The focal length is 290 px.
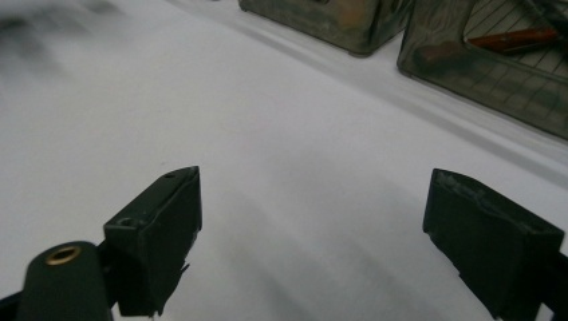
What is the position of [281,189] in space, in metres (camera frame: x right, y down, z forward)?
(-0.001, 0.014, 0.148)

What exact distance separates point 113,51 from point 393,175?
252 millimetres

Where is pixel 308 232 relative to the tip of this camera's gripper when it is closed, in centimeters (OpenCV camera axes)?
(0.3, 2.4, 2.0)

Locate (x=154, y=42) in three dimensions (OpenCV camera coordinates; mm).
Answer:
(-114, -107, 257)

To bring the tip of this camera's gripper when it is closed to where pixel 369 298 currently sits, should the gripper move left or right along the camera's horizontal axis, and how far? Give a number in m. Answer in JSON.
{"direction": "right", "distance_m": 0.024}

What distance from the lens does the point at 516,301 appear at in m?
0.065

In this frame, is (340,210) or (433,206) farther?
(340,210)

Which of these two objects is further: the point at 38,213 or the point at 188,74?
the point at 188,74

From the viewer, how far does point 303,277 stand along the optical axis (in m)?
0.120

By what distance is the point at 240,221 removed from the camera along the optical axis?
0.138 meters

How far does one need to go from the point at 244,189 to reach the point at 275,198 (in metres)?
0.017

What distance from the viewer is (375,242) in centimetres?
12.7

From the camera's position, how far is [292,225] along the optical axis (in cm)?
13.5

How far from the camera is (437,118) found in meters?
0.170

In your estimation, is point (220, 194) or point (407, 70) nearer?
point (220, 194)

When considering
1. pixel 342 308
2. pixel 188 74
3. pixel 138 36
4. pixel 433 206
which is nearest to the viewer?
pixel 433 206

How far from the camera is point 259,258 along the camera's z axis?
126 millimetres

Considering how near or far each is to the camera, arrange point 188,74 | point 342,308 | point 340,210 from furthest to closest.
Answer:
point 188,74 → point 340,210 → point 342,308

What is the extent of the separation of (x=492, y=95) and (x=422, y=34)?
2.10 inches

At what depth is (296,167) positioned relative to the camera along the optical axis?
15.6 cm

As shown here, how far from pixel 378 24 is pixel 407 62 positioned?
0.034 meters

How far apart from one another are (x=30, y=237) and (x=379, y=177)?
17.6 centimetres

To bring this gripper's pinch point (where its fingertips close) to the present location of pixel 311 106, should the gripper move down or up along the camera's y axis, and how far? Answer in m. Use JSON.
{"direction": "up", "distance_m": 0.044}

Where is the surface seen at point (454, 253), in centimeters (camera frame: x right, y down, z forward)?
(4.8, 2.6, 8.1)

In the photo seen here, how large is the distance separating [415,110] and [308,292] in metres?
0.125

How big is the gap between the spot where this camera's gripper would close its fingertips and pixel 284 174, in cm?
4.2

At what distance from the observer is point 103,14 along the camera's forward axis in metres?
0.304
